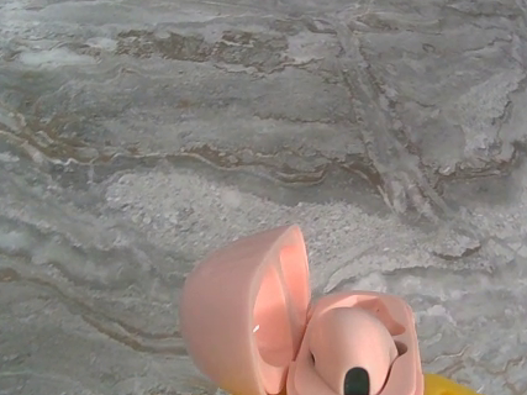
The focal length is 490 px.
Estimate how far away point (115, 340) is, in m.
0.21
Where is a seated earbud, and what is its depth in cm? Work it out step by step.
Pixel: (353, 348)
Edges: (311, 352), (396, 352)
Size in the image = 396 − 311 = 85 px
Real size ≈ 1.2 cm
Depth = focal length × real size ÷ size in the image = 490 × 1.2 ÷ 85 = 6.9 cm
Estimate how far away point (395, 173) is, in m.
0.33
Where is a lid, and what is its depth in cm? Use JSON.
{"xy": [246, 296], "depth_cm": 6.3}
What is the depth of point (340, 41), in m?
0.39
